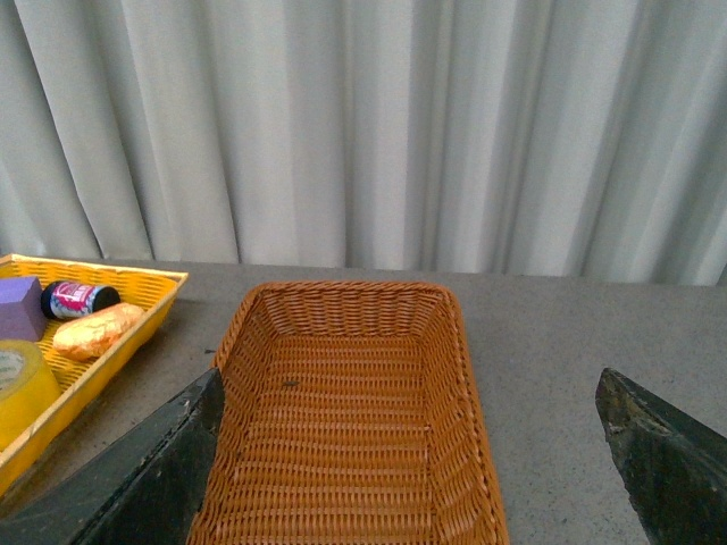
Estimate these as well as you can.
To get the tool pointing straight at the basket at pixel (x=352, y=442), which way do I go and by how much?
(A) left: 0.019 m, up: 0.261 m
(B) left: 0.019 m, down: 0.261 m
B
In end-effector terms, how much left/right and up/down until the tool tip points at the tape at pixel (x=28, y=386)?
(A) right: 0.298 m, down: 0.205 m
(B) left: 0.298 m, up: 0.205 m
(C) right: 0.298 m, up: 0.205 m
(D) left: 0.298 m, down: 0.205 m
D
how far forward must the claw go to be level with the tape at pixel (x=28, y=386)
(A) 0.576 m
(B) 0.211 m
(C) 0.349 m
B
Approach-axis distance from fingertips to the basket at pixel (x=352, y=442), please.
(A) 0.202 m
(B) 0.386 m
(C) 0.106 m
(D) 0.055 m
A
